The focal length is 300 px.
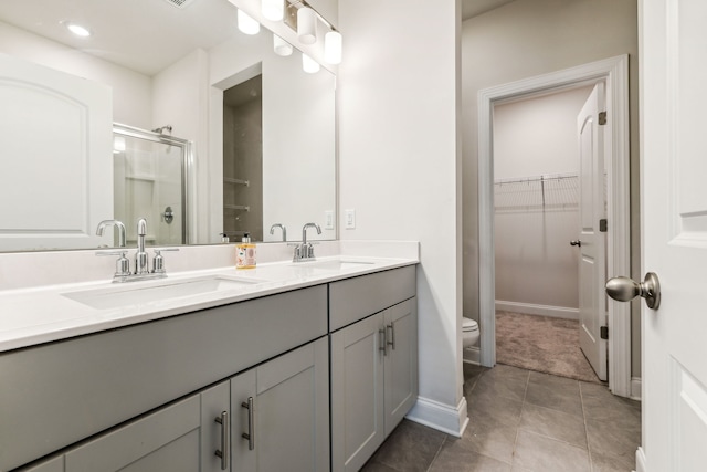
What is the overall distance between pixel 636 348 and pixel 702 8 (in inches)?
82.5

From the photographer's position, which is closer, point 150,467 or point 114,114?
point 150,467

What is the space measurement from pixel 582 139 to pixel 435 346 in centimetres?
204

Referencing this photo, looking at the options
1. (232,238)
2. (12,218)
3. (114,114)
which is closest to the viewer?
(12,218)

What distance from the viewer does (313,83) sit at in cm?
182

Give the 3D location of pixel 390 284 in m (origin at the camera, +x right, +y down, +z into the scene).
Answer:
(0.17, 0.22, 1.37)

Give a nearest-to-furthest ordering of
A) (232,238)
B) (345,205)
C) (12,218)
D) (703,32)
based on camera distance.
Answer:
(703,32)
(12,218)
(232,238)
(345,205)

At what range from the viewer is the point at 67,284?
2.94ft

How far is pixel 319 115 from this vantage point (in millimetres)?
1845

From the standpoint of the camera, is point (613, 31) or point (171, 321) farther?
point (613, 31)

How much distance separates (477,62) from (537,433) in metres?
2.48

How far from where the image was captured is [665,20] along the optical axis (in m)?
0.47

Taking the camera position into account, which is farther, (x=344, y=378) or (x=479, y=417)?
(x=479, y=417)

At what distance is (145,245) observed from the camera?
1066 mm

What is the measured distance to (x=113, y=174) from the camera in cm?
101

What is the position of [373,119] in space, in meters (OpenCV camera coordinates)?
(0.12, -0.67, 1.75)

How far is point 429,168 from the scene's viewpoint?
5.12 ft

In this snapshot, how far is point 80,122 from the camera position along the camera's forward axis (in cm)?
94

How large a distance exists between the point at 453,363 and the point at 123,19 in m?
1.93

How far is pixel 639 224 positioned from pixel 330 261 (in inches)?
71.6

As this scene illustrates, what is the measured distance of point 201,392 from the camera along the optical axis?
656 millimetres

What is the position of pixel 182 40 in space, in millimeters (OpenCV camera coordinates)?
(-673, -771, 1197)

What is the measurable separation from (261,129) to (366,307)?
1028 mm
